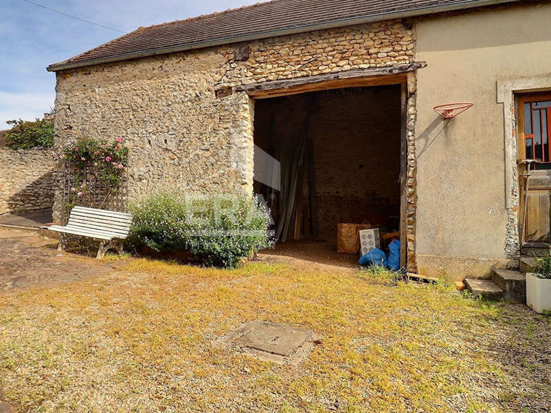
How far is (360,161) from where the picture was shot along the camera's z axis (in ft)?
34.3

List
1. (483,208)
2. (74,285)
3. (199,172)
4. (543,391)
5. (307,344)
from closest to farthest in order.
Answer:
(543,391) < (307,344) < (74,285) < (483,208) < (199,172)

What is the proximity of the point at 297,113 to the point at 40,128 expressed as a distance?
1657 centimetres

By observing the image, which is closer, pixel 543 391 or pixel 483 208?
pixel 543 391

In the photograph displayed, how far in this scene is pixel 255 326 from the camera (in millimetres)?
3609

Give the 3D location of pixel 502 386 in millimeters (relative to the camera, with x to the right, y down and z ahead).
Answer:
(1490, 1195, 2743)

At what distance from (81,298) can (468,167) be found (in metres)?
5.31

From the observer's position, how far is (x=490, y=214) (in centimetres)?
538

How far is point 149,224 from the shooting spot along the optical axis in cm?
621

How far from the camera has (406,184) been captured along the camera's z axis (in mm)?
5846

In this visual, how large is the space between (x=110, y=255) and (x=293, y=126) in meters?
6.35

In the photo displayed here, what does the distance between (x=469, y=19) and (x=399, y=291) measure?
3944 millimetres

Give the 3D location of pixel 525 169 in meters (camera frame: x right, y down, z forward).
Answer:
(3.33, -0.52, 5.44)

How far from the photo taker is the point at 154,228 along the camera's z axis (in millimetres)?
6118

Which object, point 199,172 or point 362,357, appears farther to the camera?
point 199,172

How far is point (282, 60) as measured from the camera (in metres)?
6.38

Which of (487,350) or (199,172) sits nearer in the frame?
(487,350)

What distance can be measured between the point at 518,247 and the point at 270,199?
5.74 meters

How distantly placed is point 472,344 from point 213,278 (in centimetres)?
318

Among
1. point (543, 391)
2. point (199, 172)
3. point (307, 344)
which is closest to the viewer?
point (543, 391)

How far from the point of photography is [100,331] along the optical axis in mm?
3221

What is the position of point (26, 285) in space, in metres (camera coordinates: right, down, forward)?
(-3.24, 1.03, 4.49)

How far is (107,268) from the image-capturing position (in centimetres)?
560
